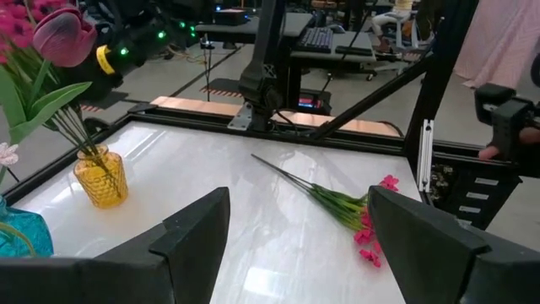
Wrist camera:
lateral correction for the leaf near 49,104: left
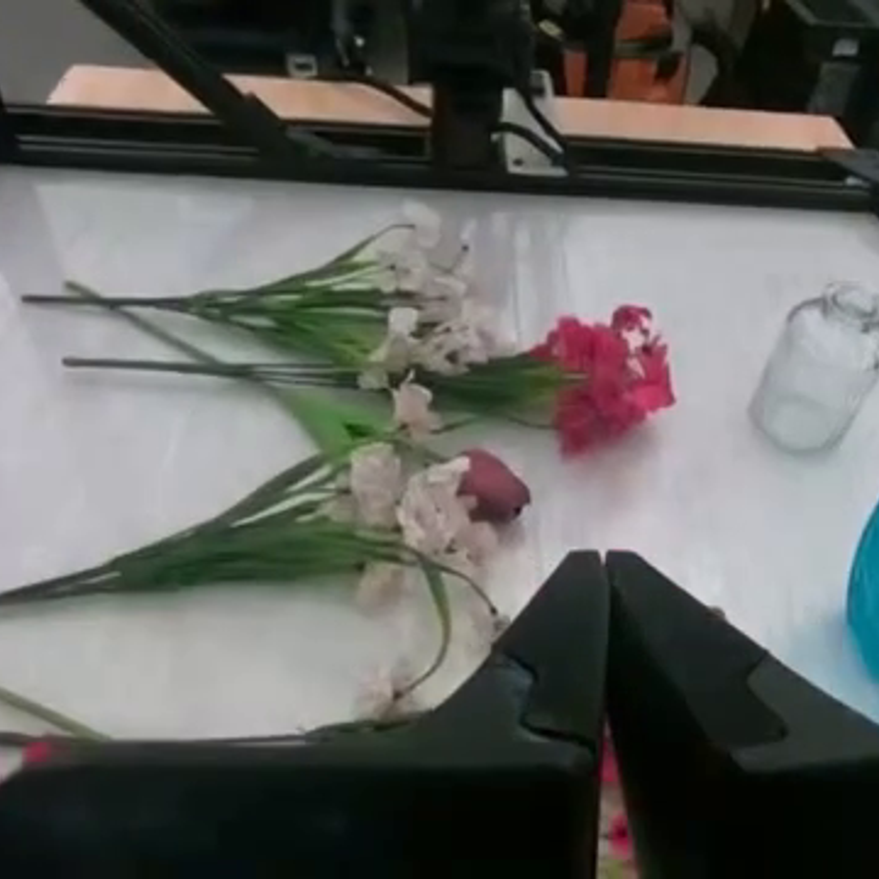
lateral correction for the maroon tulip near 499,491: left
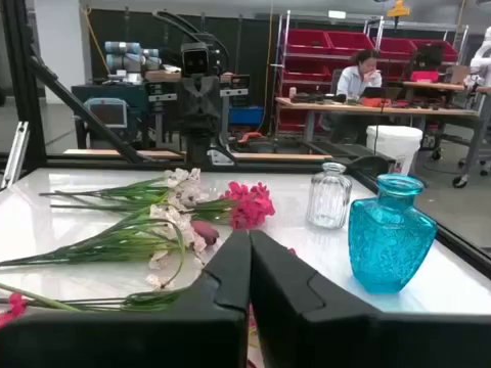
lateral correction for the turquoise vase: right
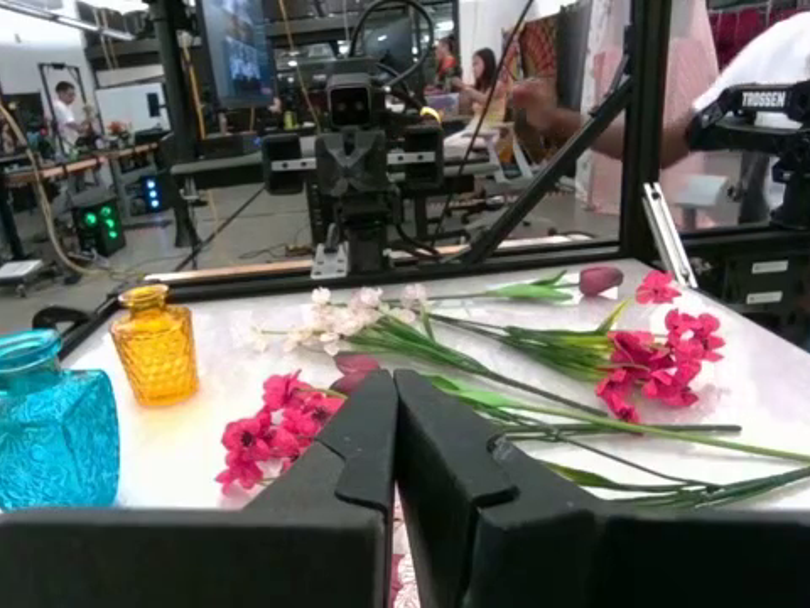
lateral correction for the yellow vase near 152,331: left
